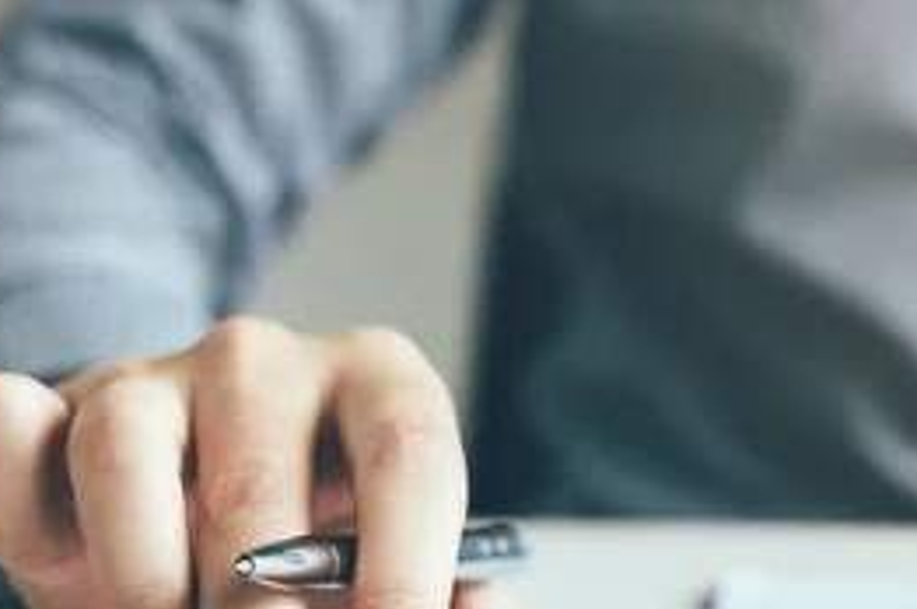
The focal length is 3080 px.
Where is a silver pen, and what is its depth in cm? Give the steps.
Location: (341, 558)
Endpoints: (236, 565), (526, 547)
Size in pixels = √((526 − 236)² + (565 − 547)²) = 291 px
Actual size ≈ 5.9 cm
Distance from the camera = focal length × actual size ÷ size in pixels = 3080 × 5.9 ÷ 291 = 62.4 cm
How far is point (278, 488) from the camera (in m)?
0.644
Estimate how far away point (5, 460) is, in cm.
65.9
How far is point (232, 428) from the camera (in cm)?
65.9
